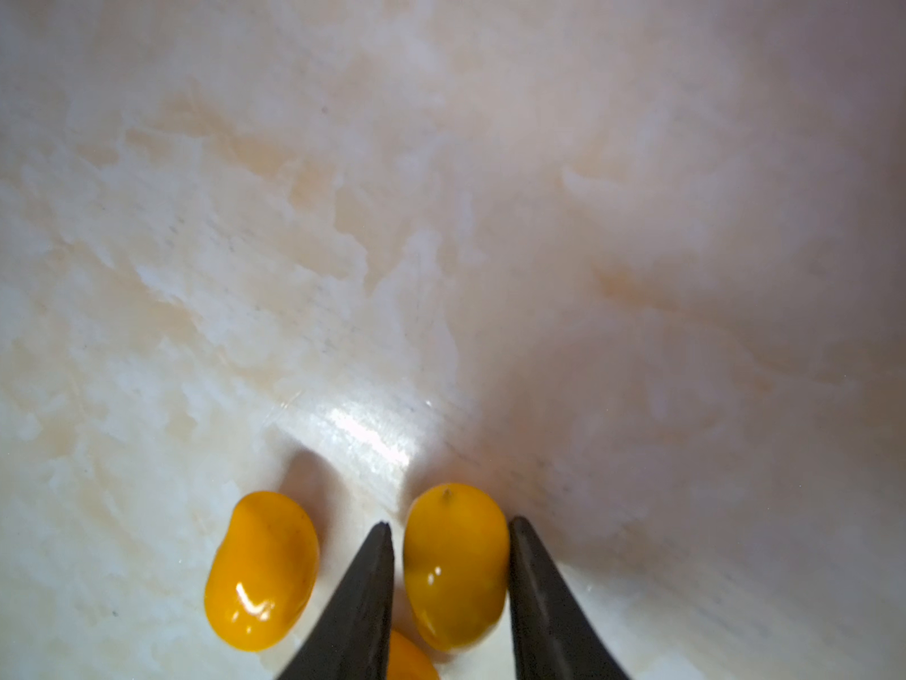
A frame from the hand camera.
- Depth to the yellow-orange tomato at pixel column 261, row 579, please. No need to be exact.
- 9 cm
